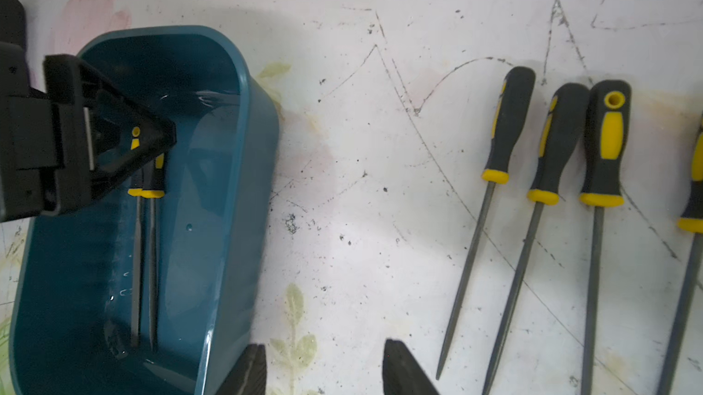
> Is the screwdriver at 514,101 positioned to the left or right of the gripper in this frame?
Right
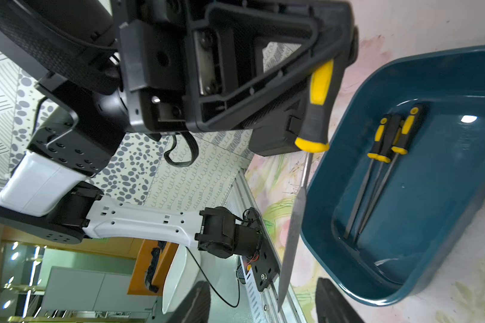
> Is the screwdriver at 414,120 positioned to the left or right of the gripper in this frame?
Right
